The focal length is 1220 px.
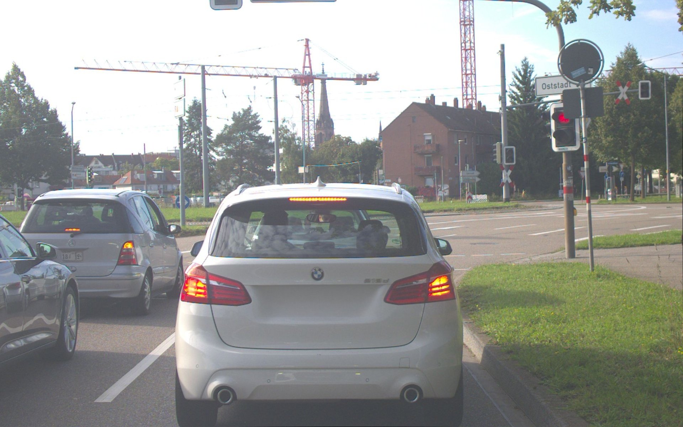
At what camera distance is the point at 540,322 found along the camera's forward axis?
1212 centimetres

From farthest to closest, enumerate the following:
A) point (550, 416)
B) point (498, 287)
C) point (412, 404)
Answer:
point (498, 287) > point (550, 416) > point (412, 404)

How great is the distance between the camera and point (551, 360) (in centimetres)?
957

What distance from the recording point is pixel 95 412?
8.58m

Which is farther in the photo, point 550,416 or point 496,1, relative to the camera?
point 496,1

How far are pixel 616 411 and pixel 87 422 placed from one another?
346 cm

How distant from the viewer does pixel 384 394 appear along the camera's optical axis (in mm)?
6905

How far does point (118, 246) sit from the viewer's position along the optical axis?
47.6ft

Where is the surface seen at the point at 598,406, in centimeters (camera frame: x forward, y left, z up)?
(758, -161, -122)

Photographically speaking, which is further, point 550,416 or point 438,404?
point 550,416

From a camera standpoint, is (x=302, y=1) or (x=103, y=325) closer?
(x=103, y=325)

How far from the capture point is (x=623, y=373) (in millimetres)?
8911

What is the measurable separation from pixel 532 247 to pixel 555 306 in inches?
645

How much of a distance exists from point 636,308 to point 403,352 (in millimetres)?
6885

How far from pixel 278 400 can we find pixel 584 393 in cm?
232

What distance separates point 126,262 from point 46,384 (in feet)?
14.9

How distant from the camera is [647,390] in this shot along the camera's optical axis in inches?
314

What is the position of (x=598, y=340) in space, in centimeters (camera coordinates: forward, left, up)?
(1079, -230, -115)

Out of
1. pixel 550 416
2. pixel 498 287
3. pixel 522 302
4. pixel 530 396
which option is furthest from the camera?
pixel 498 287

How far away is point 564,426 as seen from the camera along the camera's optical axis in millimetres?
7172

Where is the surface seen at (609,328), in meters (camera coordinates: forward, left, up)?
(11.38, -2.53, -1.11)

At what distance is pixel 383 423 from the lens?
7.69m

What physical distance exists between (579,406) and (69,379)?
439 centimetres
